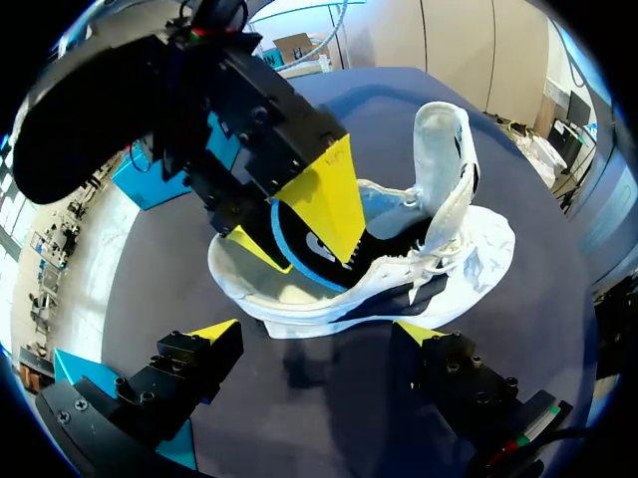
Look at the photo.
What's the depth of the tongue near (443, 150) in this frame, in cm? Leave out the unit. 9.4
How far from the camera would you say the spot at pixel (392, 381) is, in cm? Leave out the unit. 16.0
How much distance separates the camera from the spot at pixel (337, 94), in cm? Leave out the unit. 49.8
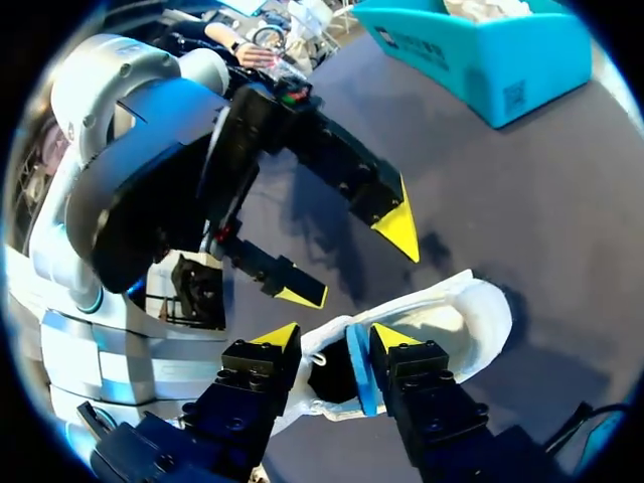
What's the depth of the spot at pixel (361, 235) in this frame, in cm? Leave out the unit. 26.9
How far from the camera would you say the spot at pixel (229, 403) is, in cm? Leave out the unit. 5.0
How much distance separates the camera from the spot at pixel (218, 201), in cm? Leave out the unit. 9.9
